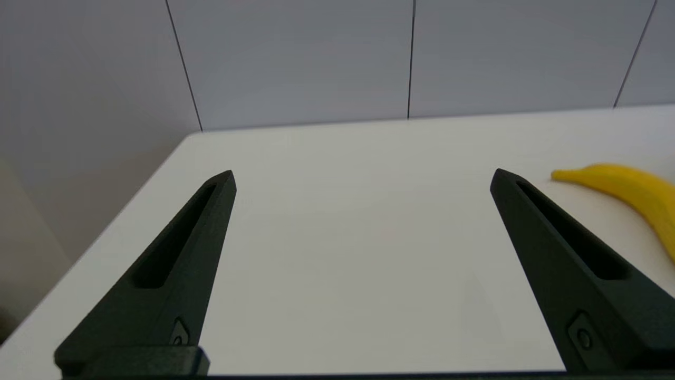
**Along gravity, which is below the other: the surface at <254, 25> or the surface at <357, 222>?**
surface at <357, 222>

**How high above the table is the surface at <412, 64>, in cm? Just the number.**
10.2

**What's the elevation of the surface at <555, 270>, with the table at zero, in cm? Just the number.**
17.3

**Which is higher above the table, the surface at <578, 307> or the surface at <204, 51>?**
surface at <578, 307>

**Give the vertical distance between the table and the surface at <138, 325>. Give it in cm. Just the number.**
18.5

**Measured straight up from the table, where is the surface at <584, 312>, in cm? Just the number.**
17.2

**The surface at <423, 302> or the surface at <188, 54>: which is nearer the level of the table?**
surface at <423, 302>

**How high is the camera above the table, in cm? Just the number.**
23.8

